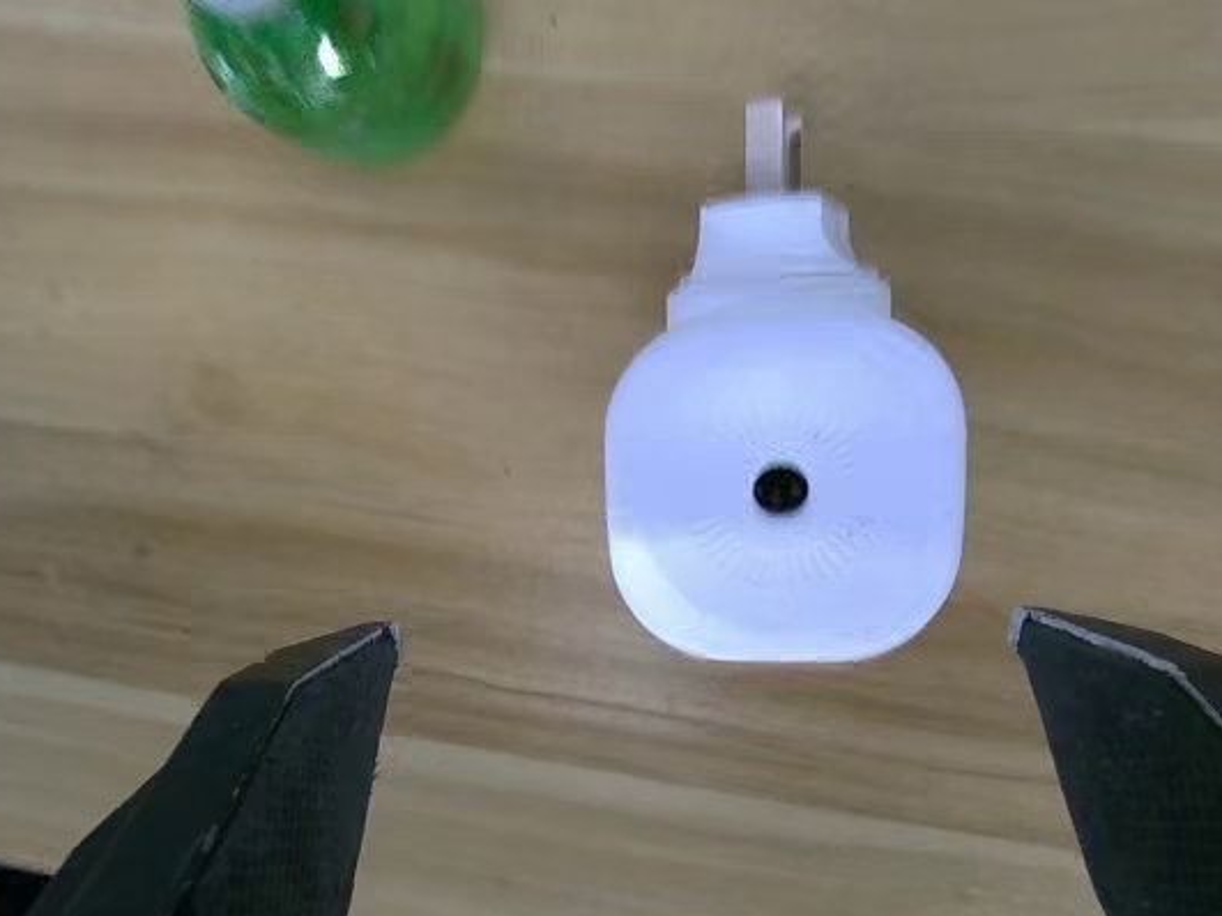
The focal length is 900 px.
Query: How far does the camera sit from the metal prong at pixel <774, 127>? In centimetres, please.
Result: 15.6 centimetres.
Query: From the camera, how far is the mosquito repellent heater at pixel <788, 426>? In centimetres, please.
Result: 12.5 centimetres.
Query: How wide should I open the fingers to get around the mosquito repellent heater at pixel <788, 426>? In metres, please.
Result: 0.047 metres.
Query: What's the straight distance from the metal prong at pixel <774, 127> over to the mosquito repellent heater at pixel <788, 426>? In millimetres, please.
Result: 65 millimetres.
